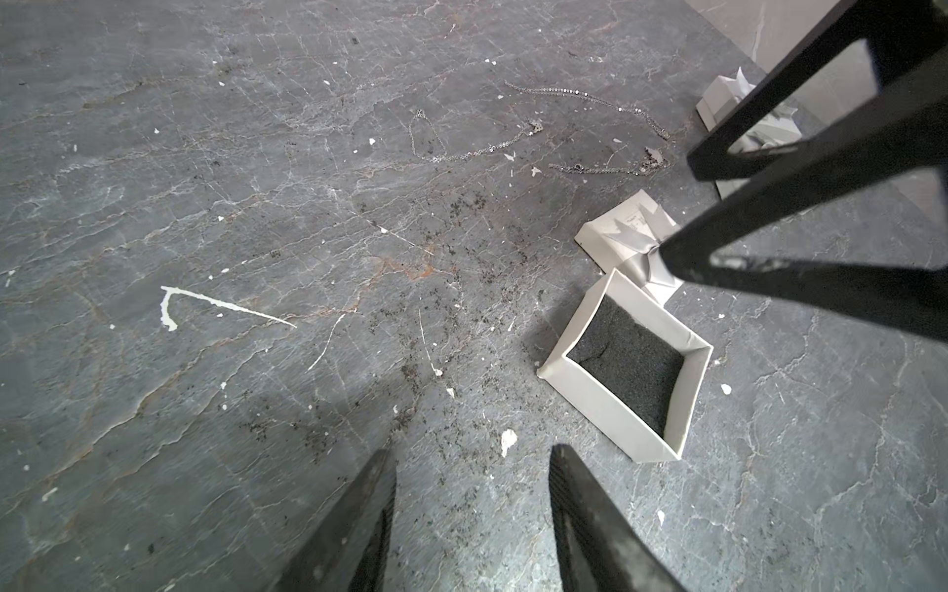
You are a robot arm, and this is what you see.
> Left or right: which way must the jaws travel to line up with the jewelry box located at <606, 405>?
right
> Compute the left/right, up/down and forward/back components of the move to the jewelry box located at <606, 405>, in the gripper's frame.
right by 69 millimetres, then down by 43 millimetres, then forward by 64 millimetres
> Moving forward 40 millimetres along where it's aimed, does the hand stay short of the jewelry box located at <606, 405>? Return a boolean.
true
